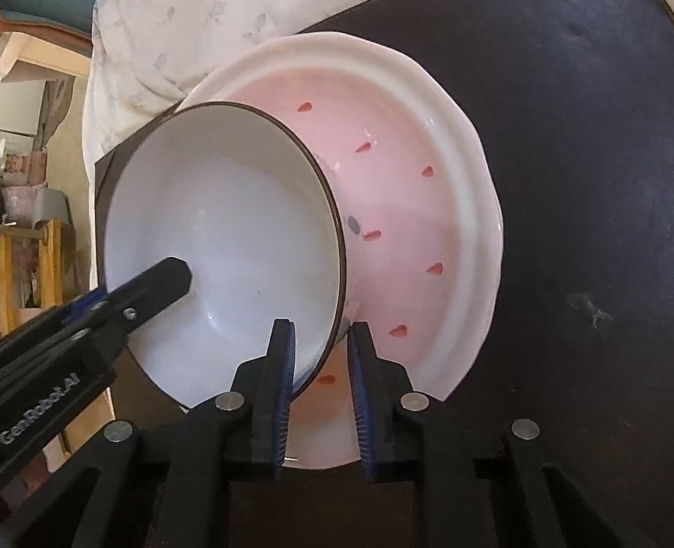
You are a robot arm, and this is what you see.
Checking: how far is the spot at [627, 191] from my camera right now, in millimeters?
116
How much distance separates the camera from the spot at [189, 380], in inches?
5.4
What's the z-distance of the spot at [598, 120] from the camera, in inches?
4.7
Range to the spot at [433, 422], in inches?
2.9
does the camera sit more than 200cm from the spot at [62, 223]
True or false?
False
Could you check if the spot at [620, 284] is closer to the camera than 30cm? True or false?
True
